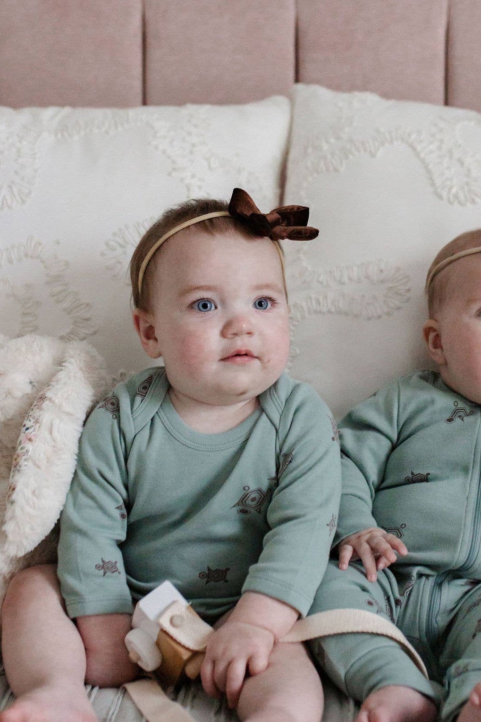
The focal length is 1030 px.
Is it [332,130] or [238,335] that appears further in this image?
[332,130]

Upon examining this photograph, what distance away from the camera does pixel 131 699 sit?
3.38 ft

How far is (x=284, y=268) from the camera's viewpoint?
1.30 meters

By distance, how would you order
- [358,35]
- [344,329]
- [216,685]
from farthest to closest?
[358,35] > [344,329] > [216,685]

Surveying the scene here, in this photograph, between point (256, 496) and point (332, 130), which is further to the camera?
point (332, 130)

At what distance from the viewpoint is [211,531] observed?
45.2 inches

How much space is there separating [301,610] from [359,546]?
12cm

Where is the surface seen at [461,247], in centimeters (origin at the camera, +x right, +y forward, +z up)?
(26, 121, 13)

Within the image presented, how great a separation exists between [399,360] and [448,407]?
99 millimetres

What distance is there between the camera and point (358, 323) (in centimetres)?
128

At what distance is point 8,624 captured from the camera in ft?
3.61

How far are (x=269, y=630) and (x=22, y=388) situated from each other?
0.38m

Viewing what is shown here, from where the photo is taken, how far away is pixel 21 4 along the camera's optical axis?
160cm

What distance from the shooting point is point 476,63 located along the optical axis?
1.52 meters

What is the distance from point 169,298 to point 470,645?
1.58ft

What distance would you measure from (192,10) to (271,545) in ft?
2.87

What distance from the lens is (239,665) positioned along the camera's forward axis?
100cm

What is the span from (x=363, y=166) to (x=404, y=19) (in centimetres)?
34

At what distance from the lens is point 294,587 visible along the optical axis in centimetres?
106

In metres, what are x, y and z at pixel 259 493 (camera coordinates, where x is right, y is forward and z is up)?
(0.02, 1.16, -0.14)

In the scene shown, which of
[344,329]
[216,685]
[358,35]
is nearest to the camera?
[216,685]

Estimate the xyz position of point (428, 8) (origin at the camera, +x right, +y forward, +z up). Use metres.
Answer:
(0.29, 1.52, 0.54)

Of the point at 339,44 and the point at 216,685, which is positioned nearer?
the point at 216,685
